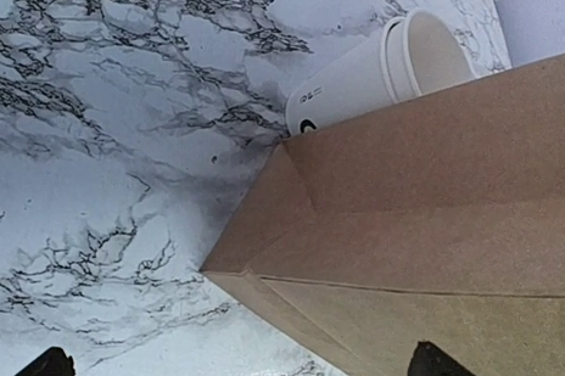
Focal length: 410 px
Operator: To line up with the lidless white cup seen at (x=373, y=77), does the gripper go right or left?
Robot: Right
Operator: gripper left or right of the brown paper bag seen at (x=446, y=218)?
Robot: Left
Operator: If the gripper picked up the brown paper bag seen at (x=446, y=218), would it bring it closer to the camera or farther from the camera to place it at the lidless white cup?
Robot: Farther
Operator: Retreating from the lidless white cup: gripper down or up in the image?
Robot: Down
